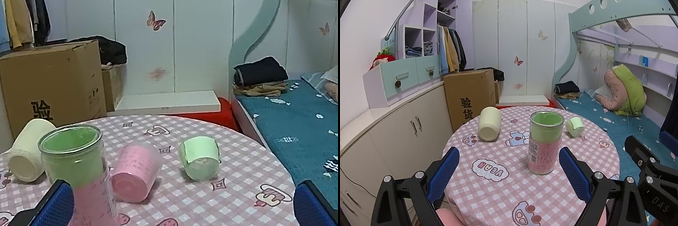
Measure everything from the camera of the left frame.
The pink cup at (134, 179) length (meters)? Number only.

0.085

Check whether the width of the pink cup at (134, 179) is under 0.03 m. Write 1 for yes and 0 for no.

0

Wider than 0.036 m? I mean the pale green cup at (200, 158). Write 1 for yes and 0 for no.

1

